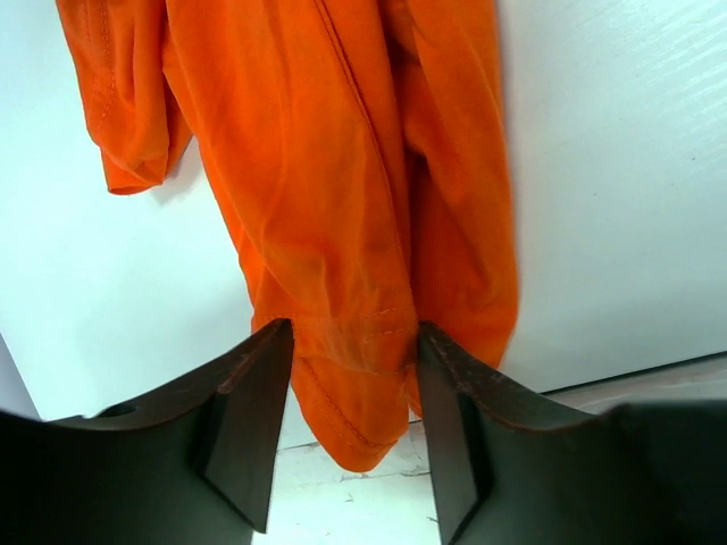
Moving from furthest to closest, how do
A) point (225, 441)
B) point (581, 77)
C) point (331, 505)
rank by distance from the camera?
point (331, 505) → point (581, 77) → point (225, 441)

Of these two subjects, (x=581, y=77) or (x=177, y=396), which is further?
(x=581, y=77)

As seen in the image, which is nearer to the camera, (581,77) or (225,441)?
(225,441)

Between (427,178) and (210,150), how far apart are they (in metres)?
0.083

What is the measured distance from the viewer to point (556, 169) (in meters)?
0.137

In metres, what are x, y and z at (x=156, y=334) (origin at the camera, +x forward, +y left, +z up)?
(0.320, 0.153, -0.040)

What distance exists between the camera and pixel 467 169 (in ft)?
0.433

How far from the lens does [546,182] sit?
0.140 meters

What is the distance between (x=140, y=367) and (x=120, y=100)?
0.218 m

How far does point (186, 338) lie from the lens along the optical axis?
29.6cm

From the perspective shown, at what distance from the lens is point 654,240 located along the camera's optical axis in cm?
12.6

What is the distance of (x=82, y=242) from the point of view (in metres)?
0.355

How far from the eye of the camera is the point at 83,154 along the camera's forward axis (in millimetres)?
315

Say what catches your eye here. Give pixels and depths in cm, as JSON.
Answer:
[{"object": "t-shirt", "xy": [341, 227], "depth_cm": 14.5}]

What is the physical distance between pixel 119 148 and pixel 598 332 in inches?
8.73

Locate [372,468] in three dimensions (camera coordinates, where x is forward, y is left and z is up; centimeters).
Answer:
(16.4, -0.2, -7.0)

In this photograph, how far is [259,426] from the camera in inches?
4.21

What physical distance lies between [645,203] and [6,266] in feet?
1.965
